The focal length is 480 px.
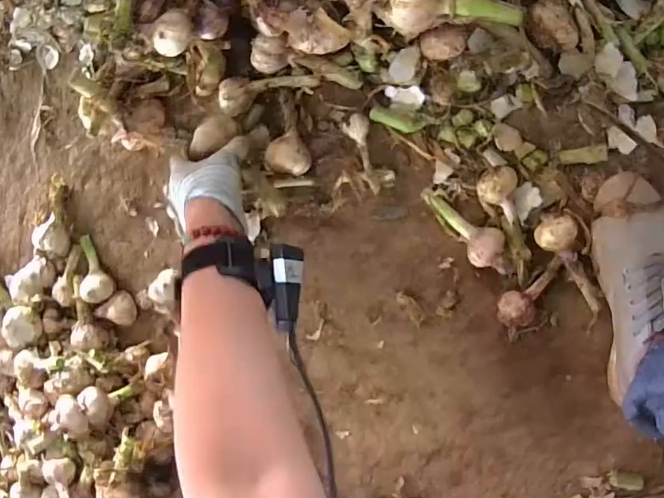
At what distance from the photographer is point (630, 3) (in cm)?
35.9

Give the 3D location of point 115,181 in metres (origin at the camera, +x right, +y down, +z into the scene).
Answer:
(-0.281, -0.090, 0.578)

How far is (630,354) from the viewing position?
382 mm

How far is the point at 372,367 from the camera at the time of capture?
531 mm

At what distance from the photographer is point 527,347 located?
1.564 ft

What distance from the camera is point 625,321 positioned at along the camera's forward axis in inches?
15.13

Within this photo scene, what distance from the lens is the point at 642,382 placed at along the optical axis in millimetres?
327

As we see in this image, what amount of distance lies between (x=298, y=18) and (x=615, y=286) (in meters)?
0.387

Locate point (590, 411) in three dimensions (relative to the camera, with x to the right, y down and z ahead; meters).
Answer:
(0.297, 0.184, 0.473)

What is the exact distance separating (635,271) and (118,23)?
0.522 metres

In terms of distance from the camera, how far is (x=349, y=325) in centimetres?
53.0

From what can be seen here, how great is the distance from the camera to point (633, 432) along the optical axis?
1.527 ft

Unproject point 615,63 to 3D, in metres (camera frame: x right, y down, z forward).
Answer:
(0.253, -0.173, 0.358)

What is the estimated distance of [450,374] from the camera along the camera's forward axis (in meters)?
0.511
